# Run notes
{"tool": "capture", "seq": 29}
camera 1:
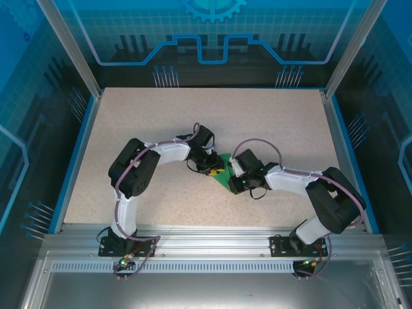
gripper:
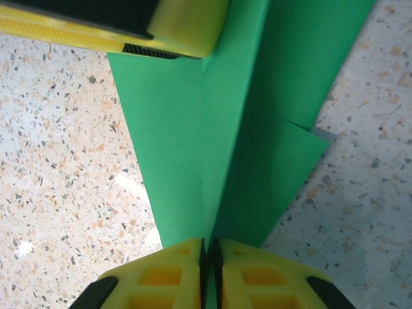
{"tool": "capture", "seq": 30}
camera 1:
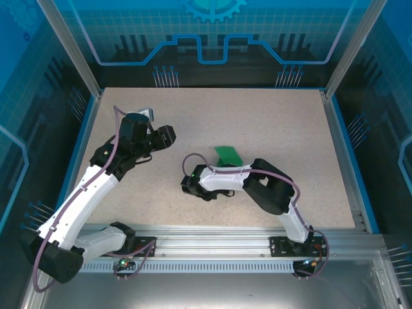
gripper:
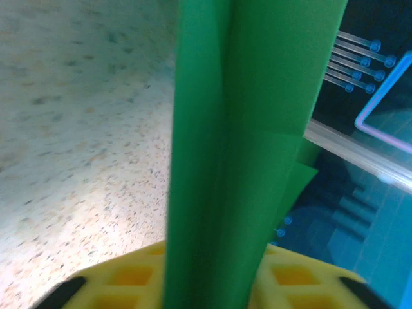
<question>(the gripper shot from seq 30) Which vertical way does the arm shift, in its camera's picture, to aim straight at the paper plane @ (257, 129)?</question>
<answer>up</answer>
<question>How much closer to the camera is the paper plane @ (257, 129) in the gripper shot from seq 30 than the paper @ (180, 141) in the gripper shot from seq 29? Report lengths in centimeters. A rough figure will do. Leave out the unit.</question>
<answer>5</answer>
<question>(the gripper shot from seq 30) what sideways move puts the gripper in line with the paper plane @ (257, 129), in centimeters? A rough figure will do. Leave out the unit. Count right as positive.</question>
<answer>1</answer>
